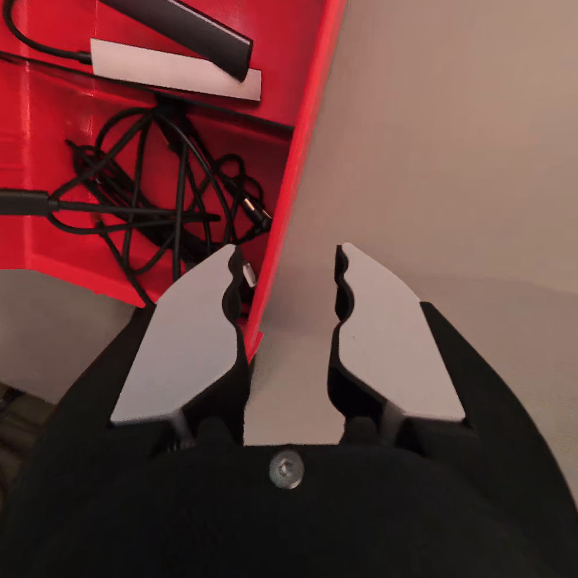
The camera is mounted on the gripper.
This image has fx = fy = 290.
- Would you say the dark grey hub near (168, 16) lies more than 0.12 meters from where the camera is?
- Yes.
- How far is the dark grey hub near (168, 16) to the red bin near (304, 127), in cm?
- Around 13.4 centimeters, point to point.
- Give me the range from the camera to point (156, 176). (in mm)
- Maybe 241 millimeters.
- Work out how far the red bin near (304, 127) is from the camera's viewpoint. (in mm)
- Somewhere near 119 millimeters.
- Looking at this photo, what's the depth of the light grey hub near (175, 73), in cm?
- 18.0 centimeters or so.
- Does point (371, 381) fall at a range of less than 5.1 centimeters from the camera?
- No.
